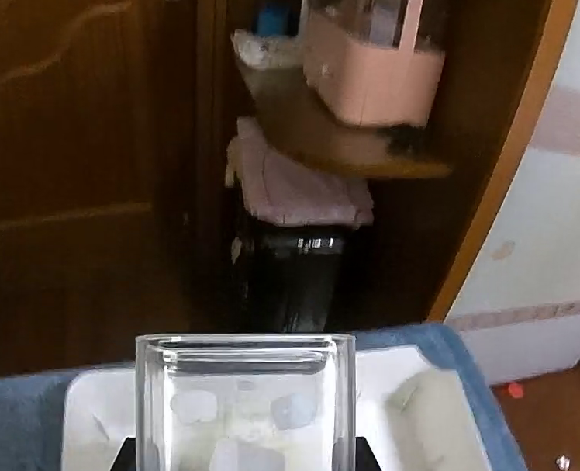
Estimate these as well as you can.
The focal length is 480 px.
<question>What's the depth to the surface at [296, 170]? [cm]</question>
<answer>103.5 centimetres</answer>
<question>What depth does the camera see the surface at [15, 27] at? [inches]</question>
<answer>35.3 inches</answer>
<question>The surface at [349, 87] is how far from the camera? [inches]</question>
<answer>28.8 inches</answer>
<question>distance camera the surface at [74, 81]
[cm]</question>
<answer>103.4 centimetres</answer>
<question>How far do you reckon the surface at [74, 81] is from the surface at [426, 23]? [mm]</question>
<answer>801 millimetres</answer>
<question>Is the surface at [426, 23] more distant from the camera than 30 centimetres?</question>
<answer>Yes</answer>
